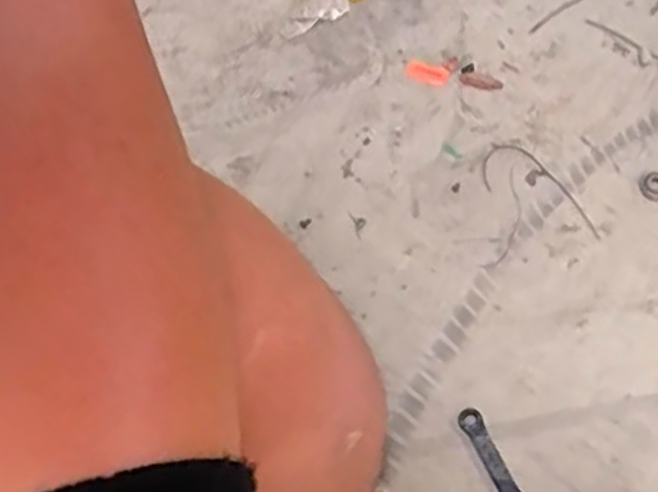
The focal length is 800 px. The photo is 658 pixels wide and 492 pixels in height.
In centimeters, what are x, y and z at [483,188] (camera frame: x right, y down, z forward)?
(17.4, -6.5, 89.6)

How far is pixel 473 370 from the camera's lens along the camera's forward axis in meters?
0.791

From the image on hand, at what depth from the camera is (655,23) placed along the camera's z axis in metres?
0.983

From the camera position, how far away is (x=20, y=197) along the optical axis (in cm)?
19.0

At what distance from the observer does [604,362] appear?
30.86 inches

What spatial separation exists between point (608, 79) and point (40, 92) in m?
0.874

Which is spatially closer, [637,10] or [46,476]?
[46,476]

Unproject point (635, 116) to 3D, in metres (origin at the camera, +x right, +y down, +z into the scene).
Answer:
(0.361, -0.152, 0.921)

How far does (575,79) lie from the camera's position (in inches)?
37.48

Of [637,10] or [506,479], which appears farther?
[637,10]

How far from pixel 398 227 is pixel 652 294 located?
0.916 ft

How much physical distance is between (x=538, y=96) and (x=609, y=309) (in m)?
0.282

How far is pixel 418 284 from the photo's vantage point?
844 millimetres

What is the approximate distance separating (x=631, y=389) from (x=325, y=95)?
1.609ft

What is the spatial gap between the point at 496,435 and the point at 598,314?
17.0 centimetres

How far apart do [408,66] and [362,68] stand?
6.1 centimetres

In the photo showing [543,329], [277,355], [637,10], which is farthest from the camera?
[637,10]

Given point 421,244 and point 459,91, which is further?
point 459,91

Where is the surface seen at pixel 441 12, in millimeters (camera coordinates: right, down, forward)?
(144, -299, 1021)

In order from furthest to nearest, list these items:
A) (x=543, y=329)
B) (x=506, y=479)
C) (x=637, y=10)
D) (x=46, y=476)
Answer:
(x=637, y=10)
(x=543, y=329)
(x=506, y=479)
(x=46, y=476)

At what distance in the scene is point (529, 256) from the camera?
85.6 cm

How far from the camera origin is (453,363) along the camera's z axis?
2.621ft

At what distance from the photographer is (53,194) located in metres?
0.191
